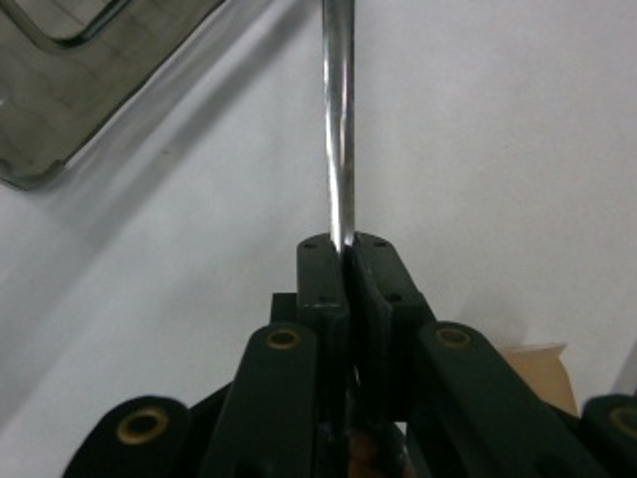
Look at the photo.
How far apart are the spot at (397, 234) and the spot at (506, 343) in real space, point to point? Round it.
4 cm
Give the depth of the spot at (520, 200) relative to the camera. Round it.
13 cm
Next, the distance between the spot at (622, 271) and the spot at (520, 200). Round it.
4 cm
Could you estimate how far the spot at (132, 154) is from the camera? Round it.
13 cm
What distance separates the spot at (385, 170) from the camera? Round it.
13 cm
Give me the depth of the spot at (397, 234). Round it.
13 cm
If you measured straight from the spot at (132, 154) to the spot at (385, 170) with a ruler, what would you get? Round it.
8 cm
